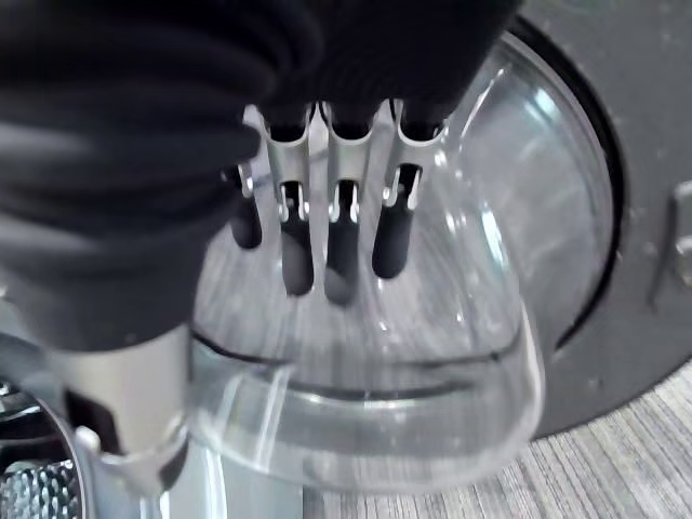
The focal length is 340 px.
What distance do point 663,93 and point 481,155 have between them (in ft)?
0.308

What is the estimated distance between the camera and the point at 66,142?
0.047m

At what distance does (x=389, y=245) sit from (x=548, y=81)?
15.0cm

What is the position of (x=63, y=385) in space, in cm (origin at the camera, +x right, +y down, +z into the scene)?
(-6.1, 2.4, 7.6)

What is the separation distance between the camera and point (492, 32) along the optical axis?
6.7cm

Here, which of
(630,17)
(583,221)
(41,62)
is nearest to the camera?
(41,62)

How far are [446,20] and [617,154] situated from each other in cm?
20.4

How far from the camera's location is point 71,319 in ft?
0.203

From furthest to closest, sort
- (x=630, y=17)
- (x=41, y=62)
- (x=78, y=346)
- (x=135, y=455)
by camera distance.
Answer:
(x=630, y=17) > (x=135, y=455) > (x=78, y=346) > (x=41, y=62)

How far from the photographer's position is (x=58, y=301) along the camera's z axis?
0.195 feet

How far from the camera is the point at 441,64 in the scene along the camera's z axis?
2.80 inches

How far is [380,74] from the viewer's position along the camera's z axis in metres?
0.071

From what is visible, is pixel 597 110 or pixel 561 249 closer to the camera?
pixel 597 110

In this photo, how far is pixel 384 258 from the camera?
14.8 centimetres

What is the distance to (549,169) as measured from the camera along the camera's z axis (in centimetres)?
21.2

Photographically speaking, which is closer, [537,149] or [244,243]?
[244,243]

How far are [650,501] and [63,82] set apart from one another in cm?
60.7

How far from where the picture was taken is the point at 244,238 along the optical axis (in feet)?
0.543

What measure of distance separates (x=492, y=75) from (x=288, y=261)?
16.5cm

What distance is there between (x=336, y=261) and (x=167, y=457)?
3.58 inches

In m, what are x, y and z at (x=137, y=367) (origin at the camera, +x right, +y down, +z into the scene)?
(-0.043, 0.019, 0.073)

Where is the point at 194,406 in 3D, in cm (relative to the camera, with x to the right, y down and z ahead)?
(-9.4, 8.3, 22.2)

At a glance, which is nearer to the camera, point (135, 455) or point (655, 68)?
point (135, 455)
